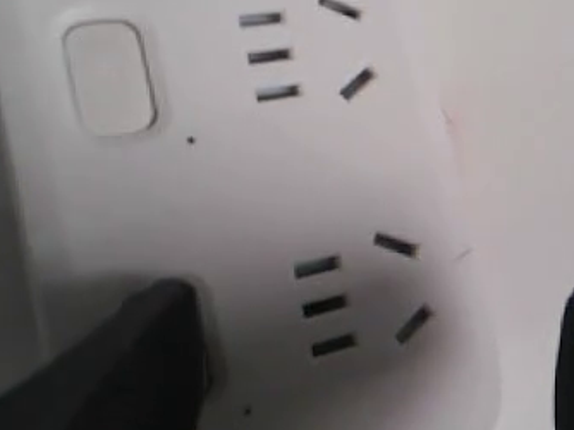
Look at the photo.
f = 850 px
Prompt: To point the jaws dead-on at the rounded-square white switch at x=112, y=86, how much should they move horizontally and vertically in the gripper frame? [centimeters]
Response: It's 3.6 centimeters to the left and 4.2 centimeters up in the gripper's frame.

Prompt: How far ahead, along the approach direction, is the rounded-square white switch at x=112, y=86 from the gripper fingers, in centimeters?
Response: 1.1 centimeters in the pointing direction.

